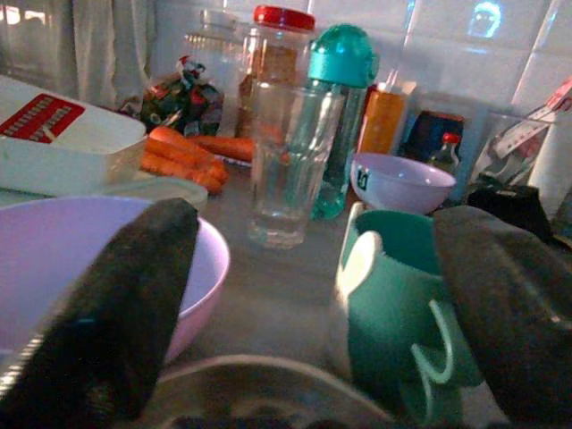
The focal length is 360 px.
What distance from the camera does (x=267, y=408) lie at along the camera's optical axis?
0.530 ft

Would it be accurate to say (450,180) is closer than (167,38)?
Yes

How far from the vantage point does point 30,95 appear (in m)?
0.357

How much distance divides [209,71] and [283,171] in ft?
1.392

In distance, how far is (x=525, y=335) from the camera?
6.3 cm

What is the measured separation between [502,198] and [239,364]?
0.463m

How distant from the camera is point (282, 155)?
1.074ft

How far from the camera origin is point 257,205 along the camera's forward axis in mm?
349

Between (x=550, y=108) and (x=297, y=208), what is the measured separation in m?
0.414

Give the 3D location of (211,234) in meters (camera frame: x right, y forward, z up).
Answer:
(-0.043, 0.213, -0.014)

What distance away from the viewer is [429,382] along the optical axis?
148 millimetres

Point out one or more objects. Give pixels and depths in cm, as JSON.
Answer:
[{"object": "teal mug", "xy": [401, 295], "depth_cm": 16.0}]

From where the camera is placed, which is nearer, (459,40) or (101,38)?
(459,40)

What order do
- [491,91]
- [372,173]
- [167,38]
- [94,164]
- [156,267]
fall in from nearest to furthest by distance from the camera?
[156,267] → [94,164] → [372,173] → [491,91] → [167,38]

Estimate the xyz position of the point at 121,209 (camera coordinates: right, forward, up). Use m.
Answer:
(-0.105, 0.233, 0.001)

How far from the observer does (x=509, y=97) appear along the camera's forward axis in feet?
1.831

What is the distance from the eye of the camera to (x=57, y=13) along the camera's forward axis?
0.802 meters

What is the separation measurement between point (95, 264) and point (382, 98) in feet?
1.731
